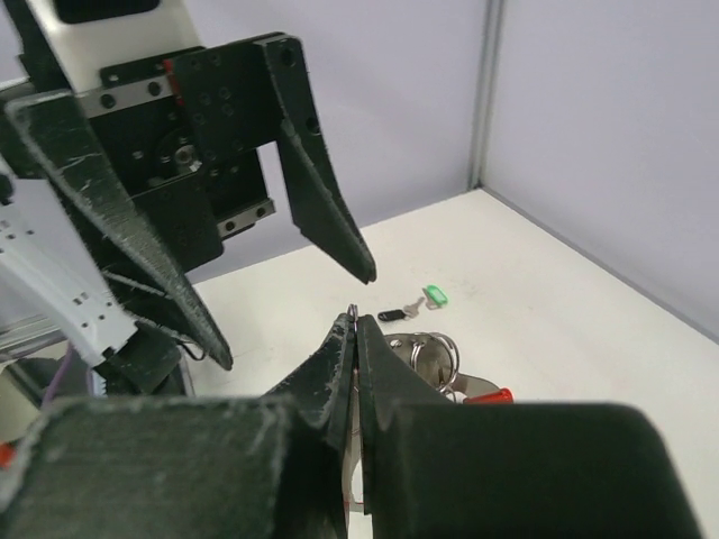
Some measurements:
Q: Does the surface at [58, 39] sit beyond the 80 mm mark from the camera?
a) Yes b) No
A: a) Yes
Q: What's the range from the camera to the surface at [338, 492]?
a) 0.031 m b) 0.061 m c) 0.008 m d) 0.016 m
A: b) 0.061 m
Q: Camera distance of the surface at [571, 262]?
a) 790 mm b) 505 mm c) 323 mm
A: a) 790 mm
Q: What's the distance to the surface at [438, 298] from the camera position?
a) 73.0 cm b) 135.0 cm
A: a) 73.0 cm
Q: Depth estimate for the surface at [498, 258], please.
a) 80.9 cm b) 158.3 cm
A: a) 80.9 cm
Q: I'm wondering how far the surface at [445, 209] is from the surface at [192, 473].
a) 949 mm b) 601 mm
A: a) 949 mm
